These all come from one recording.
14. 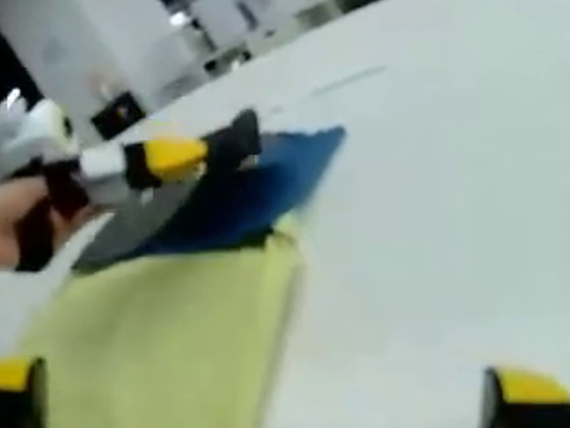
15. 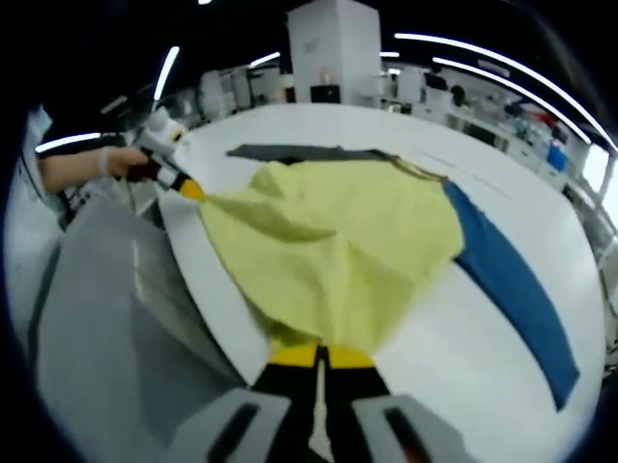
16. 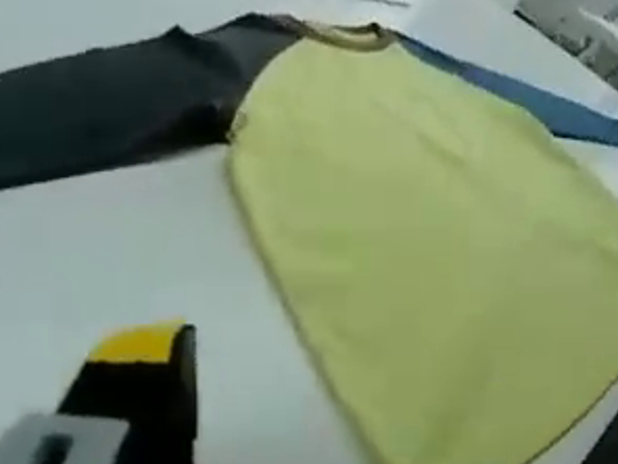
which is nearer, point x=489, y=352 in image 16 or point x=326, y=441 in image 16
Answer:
Point x=326, y=441 in image 16
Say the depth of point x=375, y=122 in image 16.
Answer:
13.5 in
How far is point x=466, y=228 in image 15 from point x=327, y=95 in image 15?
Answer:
108.3 in
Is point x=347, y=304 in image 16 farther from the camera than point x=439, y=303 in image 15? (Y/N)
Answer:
Y
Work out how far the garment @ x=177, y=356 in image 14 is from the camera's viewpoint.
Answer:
9.0 in
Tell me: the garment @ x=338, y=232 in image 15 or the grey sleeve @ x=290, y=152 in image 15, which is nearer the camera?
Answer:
The garment
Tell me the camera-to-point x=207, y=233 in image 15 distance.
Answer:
10.6 in
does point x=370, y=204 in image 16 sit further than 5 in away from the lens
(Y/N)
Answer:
Y
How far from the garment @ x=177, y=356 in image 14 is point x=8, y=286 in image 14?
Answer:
23.6 in
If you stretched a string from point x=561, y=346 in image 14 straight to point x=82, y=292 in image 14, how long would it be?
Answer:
16.9 in
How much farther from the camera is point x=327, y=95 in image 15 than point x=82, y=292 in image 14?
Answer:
67.9 in
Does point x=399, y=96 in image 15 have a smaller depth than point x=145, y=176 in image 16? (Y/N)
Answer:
N
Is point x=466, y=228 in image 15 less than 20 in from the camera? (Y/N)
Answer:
Y
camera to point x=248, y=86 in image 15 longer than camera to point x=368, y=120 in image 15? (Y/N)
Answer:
Y
